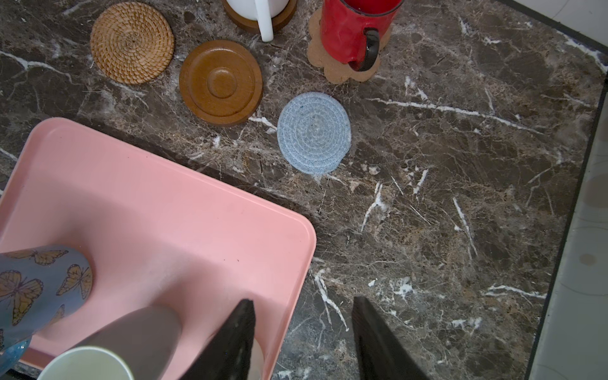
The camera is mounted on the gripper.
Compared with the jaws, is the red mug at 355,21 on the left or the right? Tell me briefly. Compared with the jaws, the red mug at 355,21 is off to the right.
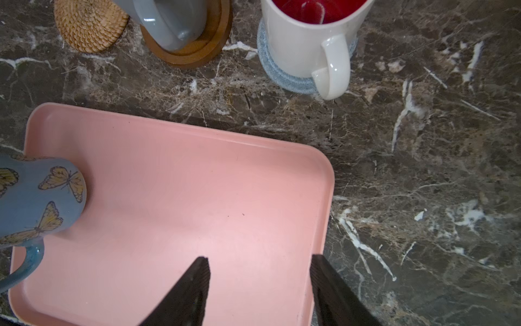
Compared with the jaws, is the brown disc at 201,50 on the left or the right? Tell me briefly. Compared with the jaws, the brown disc at 201,50 is off to the left.
